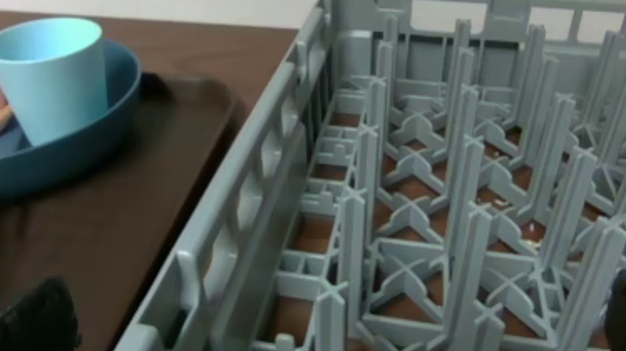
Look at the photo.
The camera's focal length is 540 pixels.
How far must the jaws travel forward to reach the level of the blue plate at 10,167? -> Around 8.6 inches to go.
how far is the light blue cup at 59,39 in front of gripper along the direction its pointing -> 12.5 inches more.
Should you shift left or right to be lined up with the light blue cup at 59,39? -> The light blue cup at 59,39? left.
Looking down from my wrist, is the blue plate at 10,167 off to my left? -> Yes
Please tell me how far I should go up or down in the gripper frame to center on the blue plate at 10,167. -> The up/down move of the end effector in its own frame that lines it up with the blue plate at 10,167 is 3.6 inches down.
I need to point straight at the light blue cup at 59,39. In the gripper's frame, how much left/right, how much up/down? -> You'd move 7.9 inches to the left and 1.5 inches down.
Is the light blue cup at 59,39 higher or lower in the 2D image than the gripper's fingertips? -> The light blue cup at 59,39 is higher in the 2D image.
